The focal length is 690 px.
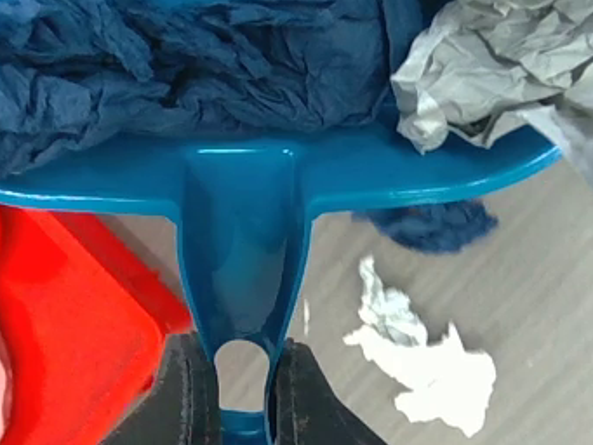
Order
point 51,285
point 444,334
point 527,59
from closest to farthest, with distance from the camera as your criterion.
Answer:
point 527,59, point 444,334, point 51,285

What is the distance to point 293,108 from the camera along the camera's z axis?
0.117 metres

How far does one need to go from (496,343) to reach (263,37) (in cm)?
35.4

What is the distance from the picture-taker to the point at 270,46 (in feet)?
0.384

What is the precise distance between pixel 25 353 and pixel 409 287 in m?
0.327

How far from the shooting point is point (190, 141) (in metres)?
0.117

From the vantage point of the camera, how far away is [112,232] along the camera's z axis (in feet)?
1.709

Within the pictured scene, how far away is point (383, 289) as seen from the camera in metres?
0.452

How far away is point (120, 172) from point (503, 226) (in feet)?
1.141

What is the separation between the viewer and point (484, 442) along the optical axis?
43.3 centimetres

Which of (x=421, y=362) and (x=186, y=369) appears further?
(x=421, y=362)

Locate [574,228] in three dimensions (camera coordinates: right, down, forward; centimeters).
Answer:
(16.4, 0.4, 41.0)

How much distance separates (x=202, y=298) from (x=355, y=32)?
5.3cm

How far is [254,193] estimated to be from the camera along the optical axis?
0.115 m

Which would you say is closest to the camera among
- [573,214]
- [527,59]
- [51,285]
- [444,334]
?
[527,59]

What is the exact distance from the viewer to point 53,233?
0.446m

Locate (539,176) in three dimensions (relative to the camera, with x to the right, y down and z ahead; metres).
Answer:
(0.144, -0.027, 0.415)

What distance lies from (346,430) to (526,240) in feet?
1.164

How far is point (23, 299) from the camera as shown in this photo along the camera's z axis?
1.814ft

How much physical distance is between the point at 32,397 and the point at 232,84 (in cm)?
51.8

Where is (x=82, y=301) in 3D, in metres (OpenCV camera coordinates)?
(-0.170, 0.063, 0.533)

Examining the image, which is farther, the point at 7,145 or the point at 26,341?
the point at 26,341

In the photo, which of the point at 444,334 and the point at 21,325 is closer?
the point at 444,334
